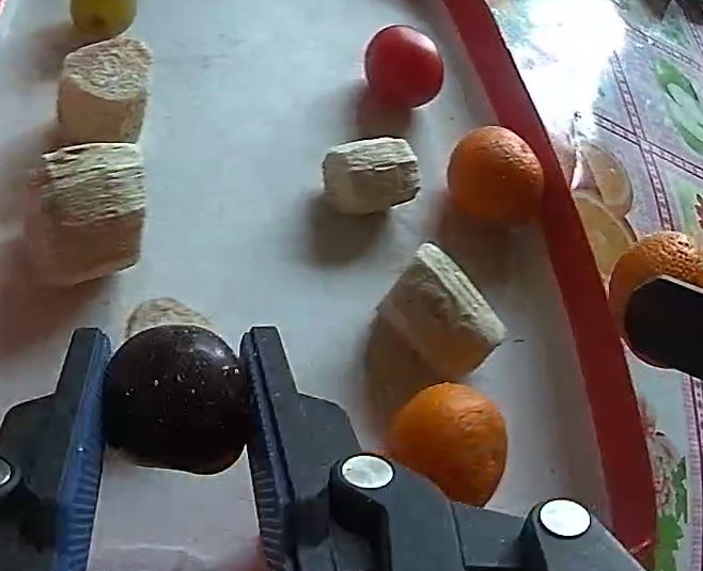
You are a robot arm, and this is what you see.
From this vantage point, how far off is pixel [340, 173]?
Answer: Relative to the camera, pixel [340, 173] sits at a depth of 8.1 in.
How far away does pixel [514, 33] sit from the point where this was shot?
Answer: Judging by eye, pixel [514, 33] is 13.3 in from the camera.
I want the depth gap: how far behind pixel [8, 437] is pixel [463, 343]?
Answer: Pixel [463, 343] sits deeper in the scene than pixel [8, 437], by 3.9 in.
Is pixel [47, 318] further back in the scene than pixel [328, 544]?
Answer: Yes.
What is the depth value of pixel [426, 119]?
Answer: The photo places pixel [426, 119] at a depth of 10.4 in.
